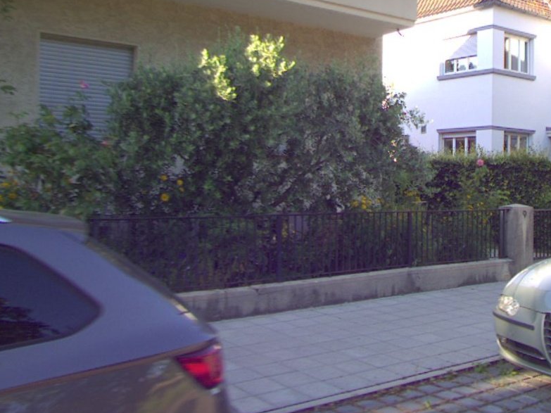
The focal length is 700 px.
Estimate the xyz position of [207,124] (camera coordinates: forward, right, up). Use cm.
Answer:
(775, -73, 87)

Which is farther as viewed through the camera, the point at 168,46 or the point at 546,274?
the point at 168,46

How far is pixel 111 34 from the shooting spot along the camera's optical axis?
9.60 m

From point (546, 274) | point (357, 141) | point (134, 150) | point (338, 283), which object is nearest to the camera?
point (546, 274)

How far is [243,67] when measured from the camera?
7.61m

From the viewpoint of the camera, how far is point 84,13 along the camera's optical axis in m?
9.41

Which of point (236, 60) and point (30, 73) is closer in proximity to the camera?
point (236, 60)

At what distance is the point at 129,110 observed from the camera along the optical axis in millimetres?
7585

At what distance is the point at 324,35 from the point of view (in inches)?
457

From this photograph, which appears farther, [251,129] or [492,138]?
[492,138]

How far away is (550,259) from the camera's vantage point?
18.9 ft

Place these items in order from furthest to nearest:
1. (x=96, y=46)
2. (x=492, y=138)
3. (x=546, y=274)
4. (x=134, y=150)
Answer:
(x=492, y=138) > (x=96, y=46) > (x=134, y=150) > (x=546, y=274)

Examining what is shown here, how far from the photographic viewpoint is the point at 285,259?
915 centimetres

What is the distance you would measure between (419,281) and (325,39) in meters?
4.61

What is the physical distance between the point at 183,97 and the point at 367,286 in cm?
312

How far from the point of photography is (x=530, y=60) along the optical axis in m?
22.6

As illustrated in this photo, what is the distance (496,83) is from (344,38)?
1111 cm

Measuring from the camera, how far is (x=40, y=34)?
9.25 meters

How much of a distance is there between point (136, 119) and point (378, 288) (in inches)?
135

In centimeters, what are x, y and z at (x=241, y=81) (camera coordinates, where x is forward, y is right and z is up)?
(773, -36, 132)

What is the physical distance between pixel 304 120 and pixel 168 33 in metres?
2.83

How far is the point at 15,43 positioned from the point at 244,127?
3.27 m

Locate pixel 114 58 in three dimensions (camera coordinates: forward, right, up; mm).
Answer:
(9824, -2182, 1969)
